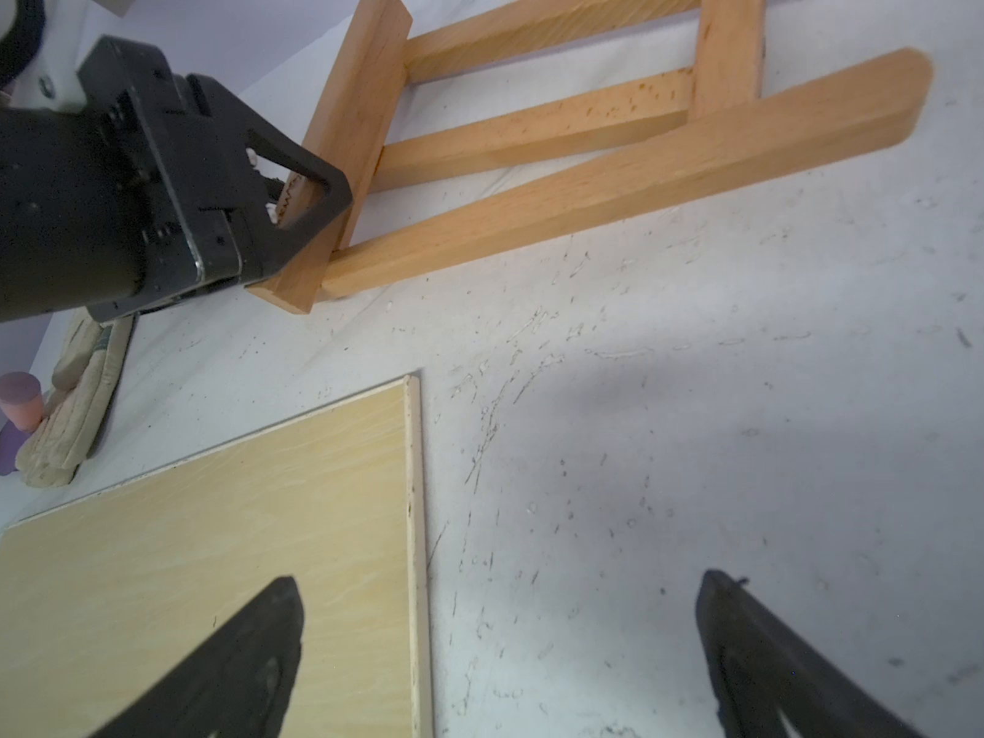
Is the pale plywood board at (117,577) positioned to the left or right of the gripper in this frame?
left
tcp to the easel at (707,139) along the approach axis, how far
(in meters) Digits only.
0.082
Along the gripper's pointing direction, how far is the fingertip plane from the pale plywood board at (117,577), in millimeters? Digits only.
114
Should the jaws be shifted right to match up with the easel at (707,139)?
Yes.
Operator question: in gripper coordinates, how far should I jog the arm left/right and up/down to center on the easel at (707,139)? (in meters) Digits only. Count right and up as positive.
(0.065, 0.088)
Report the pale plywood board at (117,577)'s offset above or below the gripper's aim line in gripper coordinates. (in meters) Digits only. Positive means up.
-0.147
